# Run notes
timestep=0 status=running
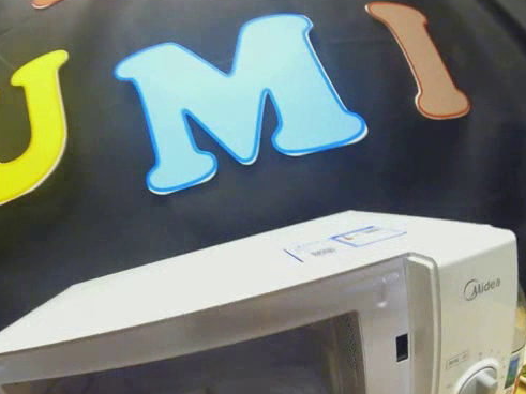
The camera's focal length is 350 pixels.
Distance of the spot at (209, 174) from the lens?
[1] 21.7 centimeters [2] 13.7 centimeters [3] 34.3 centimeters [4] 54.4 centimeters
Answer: [4]
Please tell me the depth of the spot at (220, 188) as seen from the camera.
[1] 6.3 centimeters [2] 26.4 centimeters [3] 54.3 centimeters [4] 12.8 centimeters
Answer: [3]
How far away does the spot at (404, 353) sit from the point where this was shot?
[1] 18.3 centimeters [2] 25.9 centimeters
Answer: [1]
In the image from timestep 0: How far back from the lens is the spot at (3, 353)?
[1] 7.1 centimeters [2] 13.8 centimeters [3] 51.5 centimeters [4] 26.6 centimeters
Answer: [2]
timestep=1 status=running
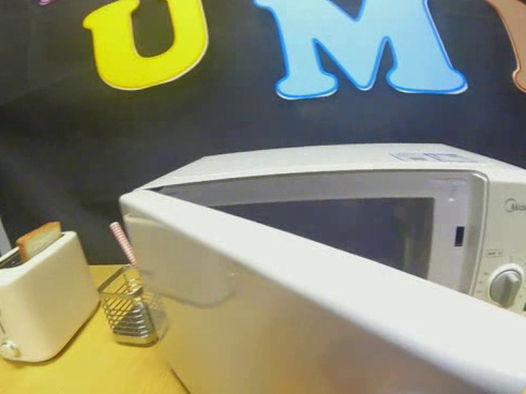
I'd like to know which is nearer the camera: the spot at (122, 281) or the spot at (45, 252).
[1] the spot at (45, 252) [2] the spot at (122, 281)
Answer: [1]
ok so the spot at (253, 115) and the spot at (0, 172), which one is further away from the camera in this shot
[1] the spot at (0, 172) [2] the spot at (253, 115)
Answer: [1]
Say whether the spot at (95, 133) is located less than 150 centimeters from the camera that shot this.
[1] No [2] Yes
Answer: [2]
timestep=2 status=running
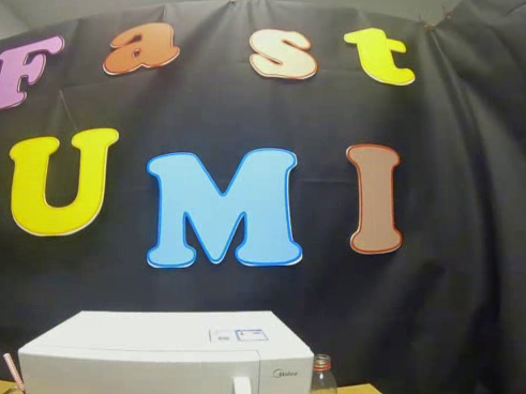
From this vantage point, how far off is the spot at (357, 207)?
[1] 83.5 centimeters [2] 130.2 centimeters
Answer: [1]
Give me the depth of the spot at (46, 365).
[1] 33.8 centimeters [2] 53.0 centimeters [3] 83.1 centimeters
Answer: [1]
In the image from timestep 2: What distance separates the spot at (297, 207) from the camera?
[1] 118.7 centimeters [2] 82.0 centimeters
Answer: [2]
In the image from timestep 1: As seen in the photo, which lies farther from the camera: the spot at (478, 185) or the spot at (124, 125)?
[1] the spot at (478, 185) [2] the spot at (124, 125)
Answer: [2]
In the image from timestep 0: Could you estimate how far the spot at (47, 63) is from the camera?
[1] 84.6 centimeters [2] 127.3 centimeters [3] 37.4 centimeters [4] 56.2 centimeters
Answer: [4]
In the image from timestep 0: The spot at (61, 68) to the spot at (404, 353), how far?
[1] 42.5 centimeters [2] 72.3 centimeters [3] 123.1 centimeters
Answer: [2]
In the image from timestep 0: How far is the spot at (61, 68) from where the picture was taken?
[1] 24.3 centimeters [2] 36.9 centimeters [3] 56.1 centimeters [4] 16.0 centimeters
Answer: [3]
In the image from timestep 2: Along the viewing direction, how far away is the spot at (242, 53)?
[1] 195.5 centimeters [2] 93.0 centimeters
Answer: [2]
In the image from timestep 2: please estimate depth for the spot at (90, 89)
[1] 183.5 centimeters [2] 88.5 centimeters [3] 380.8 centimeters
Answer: [2]
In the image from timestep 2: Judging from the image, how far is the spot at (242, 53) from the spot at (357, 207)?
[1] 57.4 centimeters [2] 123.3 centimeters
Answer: [1]
